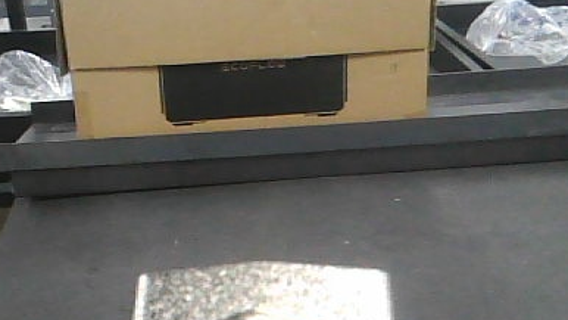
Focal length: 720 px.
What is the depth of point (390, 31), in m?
0.909
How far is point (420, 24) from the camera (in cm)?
91.0
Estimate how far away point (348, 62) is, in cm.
92.1
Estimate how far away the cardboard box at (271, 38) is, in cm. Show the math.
Real size ~ 45.0 cm
Edge pixels: (67, 50), (428, 29)
Apparent size = sqrt((428 - 67)**2 + (50 - 29)**2) = 362 px
Distance = focal length * real size / apparent size = 720 * 45.0 / 362 = 89.5 cm
